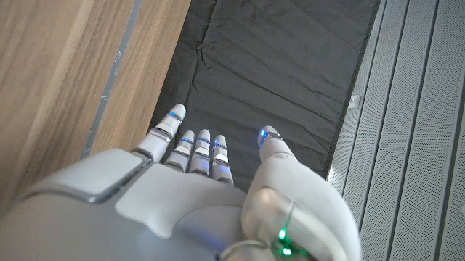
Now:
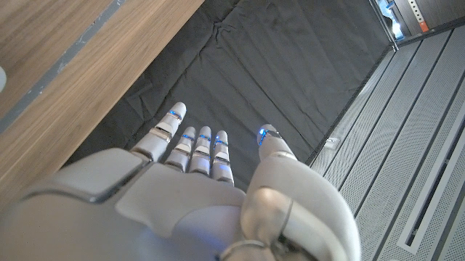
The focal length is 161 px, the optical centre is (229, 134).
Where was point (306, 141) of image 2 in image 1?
[327, 118]
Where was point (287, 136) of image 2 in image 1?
[304, 122]
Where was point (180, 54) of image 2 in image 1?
[175, 92]
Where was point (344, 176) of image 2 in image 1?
[379, 130]
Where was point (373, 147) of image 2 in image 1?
[399, 94]
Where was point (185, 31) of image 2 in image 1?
[172, 68]
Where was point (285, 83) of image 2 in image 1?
[285, 71]
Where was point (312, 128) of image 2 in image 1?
[328, 103]
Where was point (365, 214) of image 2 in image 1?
[416, 166]
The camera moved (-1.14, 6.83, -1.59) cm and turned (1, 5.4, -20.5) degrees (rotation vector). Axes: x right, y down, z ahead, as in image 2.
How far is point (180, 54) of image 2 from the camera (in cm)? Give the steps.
Match in image 1: (175, 92)
Lens distortion: small, but non-square pixels can throw off triangulation
Depth by eye ≈ 58.0 cm
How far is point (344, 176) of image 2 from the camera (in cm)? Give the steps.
Match in image 1: (379, 130)
Lens distortion: small
With the camera's turn undone = (379, 130) rotated by (-1, -5.4, 20.5) degrees = (346, 179)
Parallax in y = 179 - 176 = 3 px, too small to triangulate
Depth by eye ≈ 143.0 cm
